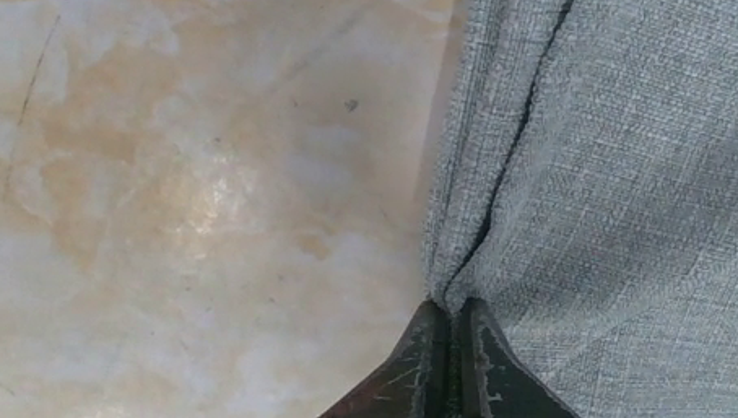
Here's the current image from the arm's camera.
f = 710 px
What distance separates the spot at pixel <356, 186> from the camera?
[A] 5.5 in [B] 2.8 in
[A]
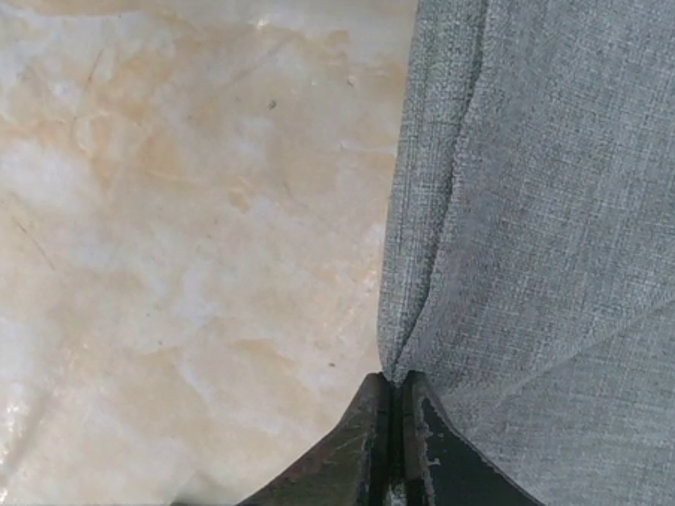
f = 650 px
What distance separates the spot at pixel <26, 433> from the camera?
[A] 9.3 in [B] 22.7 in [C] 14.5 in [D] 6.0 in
[A]
